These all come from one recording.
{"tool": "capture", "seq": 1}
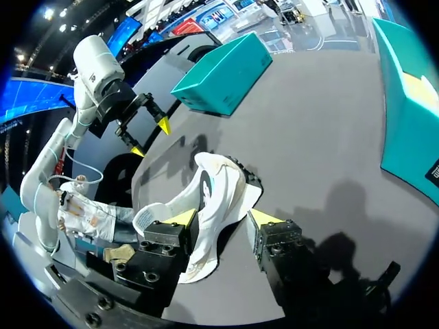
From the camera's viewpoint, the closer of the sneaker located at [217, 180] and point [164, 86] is the sneaker located at [217, 180].
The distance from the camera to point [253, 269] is 183 mm.
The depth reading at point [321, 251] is 135 mm.
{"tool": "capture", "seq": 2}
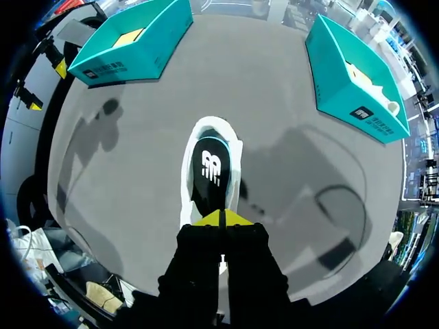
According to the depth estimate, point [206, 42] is 325 mm from the camera.
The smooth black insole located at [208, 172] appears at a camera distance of 205 mm.
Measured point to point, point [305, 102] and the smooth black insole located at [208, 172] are 288 mm apart.
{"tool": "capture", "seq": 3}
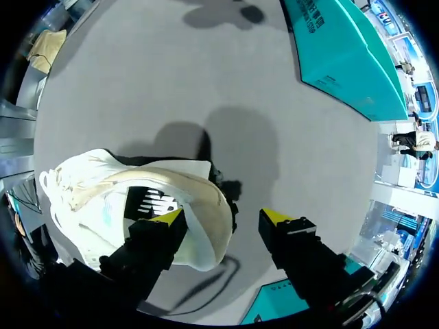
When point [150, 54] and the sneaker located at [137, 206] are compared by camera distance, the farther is point [150, 54].
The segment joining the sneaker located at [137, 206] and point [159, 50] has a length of 218 mm.
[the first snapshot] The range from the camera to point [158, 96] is 2206 mm.
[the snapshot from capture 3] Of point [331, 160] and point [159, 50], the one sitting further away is point [331, 160].
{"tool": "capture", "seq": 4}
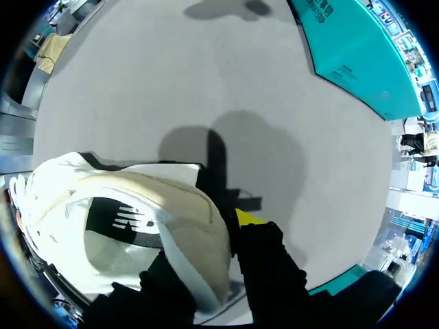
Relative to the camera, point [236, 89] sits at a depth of 150 mm.
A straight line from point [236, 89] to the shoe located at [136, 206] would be 147 mm long.
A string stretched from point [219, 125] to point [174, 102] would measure 56 mm.
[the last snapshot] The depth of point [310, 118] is 158 mm.
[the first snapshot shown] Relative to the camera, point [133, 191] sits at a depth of 767 mm.
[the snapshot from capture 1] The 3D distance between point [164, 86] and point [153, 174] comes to 2156 mm.
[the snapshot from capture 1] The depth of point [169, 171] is 530 mm.
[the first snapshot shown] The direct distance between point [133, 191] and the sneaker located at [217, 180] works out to 812 mm.
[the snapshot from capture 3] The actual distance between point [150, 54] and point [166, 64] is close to 39 mm.
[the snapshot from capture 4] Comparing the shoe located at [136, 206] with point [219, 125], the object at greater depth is point [219, 125].
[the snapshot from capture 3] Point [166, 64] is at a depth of 164 mm.
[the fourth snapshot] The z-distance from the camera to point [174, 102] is 145 mm.
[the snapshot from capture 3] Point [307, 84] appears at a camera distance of 197 mm.
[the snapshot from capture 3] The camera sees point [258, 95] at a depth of 186 mm.
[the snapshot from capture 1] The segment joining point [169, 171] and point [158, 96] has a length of 2217 mm.
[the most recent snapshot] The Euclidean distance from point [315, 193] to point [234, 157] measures 120 mm.
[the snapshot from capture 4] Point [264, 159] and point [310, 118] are 86 mm apart.
